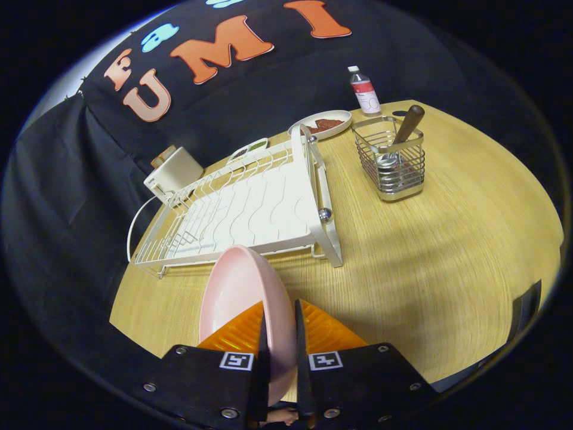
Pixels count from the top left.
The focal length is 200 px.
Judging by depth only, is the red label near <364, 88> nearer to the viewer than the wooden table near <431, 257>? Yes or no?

no

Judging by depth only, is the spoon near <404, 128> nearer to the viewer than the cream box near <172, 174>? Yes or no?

yes

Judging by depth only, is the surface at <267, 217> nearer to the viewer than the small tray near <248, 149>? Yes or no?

yes

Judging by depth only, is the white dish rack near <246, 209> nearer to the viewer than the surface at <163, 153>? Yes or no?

yes

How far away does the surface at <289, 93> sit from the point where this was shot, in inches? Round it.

22 in

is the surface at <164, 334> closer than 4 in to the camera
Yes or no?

no

